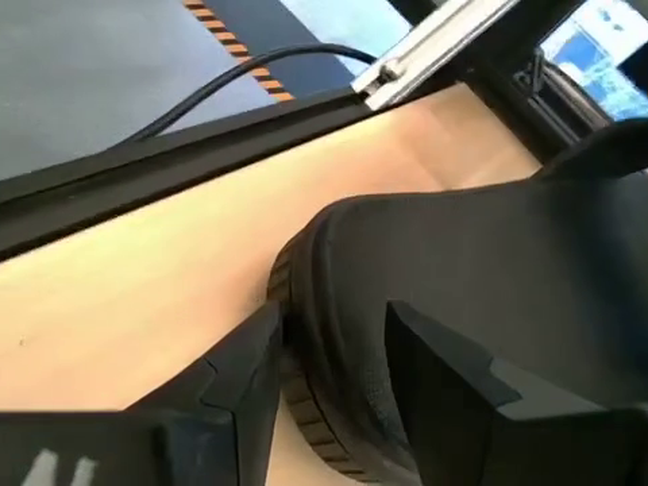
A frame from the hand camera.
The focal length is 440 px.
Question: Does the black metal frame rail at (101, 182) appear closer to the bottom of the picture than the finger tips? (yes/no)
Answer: No

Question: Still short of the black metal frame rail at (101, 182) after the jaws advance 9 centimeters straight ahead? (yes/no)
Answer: No

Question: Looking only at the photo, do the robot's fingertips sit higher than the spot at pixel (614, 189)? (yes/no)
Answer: No

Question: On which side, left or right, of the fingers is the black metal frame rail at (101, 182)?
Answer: Left

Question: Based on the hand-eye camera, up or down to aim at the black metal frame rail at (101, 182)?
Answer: Up

